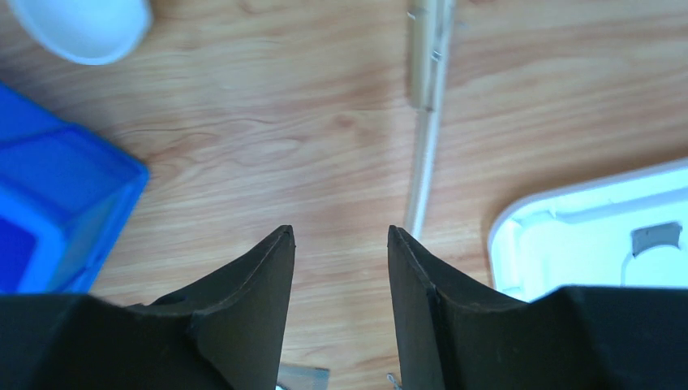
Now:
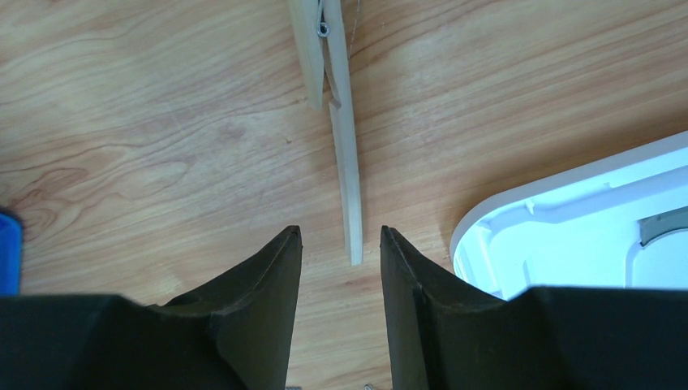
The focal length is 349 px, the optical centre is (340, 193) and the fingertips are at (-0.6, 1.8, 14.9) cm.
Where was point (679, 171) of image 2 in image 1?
[661, 196]
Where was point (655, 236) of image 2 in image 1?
[644, 248]
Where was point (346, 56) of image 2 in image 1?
[445, 77]
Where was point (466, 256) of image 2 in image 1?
[498, 249]
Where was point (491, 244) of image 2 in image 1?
[520, 241]
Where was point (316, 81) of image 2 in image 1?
[421, 91]
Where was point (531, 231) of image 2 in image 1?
[550, 233]
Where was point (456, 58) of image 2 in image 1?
[513, 91]
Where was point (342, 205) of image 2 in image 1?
[412, 192]
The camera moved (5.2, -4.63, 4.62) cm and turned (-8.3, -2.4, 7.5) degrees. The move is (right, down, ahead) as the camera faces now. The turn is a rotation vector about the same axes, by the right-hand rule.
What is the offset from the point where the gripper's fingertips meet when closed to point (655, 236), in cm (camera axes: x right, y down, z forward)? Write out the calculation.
Match in image 1: (644, 248)
Lens distortion: small
With the camera's turn undone = (644, 248) rotated by (8.3, 2.4, -7.5) degrees = (671, 156)
Disparity in y = 156 − 236 = -80 px
Pixels from centre = 156 − 193 = -37 px
Depth = (focal length × move down − pixels from centre × move ahead) ÷ disparity = (349 × (-4.63) − (-37) × 4.62) ÷ (-80) = (-1615.87 − (-170.94)) ÷ (-80) = -1444.93 ÷ (-80) = 18.1 cm
Right of the camera ≈ 16.5 cm
Down from the camera ≈ 2.3 cm
Offset = (right, down, depth) − fingertips = (16.5, 2.3, 18.1) − (-0.6, 1.8, 14.9) = (17.1, 0.5, 3.2) cm
Between the fingers? no
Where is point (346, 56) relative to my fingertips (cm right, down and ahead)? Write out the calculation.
Match in image 1: (445, 77)
Lens distortion: small
With the camera's turn undone = (445, 77) rotated by (8.3, 2.4, -7.5) degrees = (448, 1)
Disparity in x = 448 − 346 = 102 px
Pixels from centre = 448 − 340 = 108 px
Depth = (focal length × move right − pixels from centre × move ahead) ÷ disparity = (349 × 5.2 − 108 × 4.62) ÷ 102 = (1814.8 − 498.96) ÷ 102 = 1315.84 ÷ 102 = 12.9 cm
Right of the camera = (x − centre x) × depth ÷ focal length = (346 − 340) × 12.9 ÷ 349 = 0.2 cm
Down from the camera = (y − centre y) × depth ÷ focal length = (56 − 193) × 12.9 ÷ 349 = -5.1 cm
Offset = (right, down, depth) − fingertips = (0.2, -5.1, 12.9) − (-0.6, 1.8, 14.9) = (0.8, -6.9, -2.0) cm
Between the fingers? no
